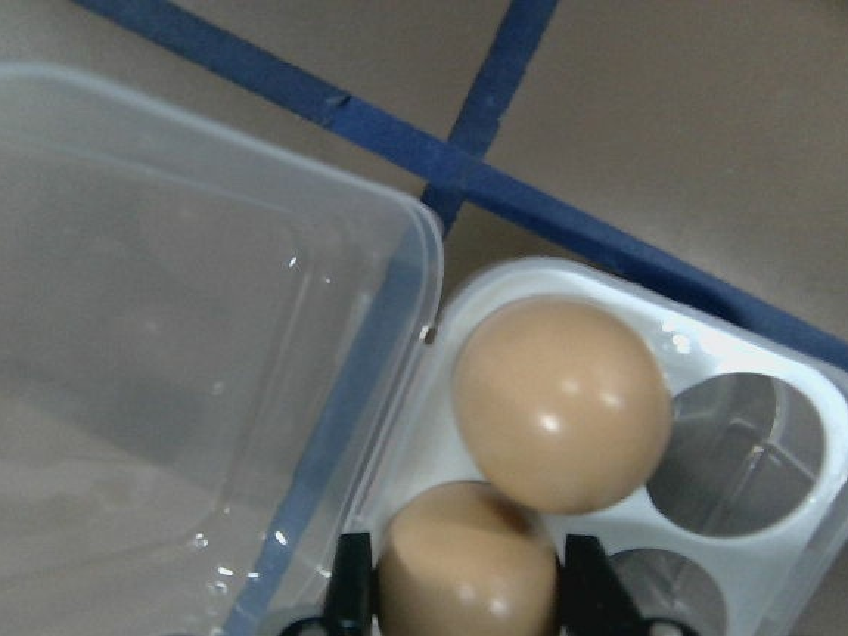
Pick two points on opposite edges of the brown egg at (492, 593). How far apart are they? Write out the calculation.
Real span ≈ 3.6 cm
Edge pixels: (379, 593), (556, 593)
Span in the image = 556 − 379 = 177 px
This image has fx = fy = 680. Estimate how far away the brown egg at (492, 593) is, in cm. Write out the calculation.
Depth = focal length × real span / span in the image = 680 × 3.6 / 177 = 13.8 cm
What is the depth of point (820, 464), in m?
0.16
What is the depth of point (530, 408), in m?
0.13
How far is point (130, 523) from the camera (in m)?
0.19
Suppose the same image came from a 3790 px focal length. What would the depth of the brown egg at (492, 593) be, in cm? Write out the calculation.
Depth = focal length × real span / span in the image = 3790 × 3.6 / 177 = 77.1 cm
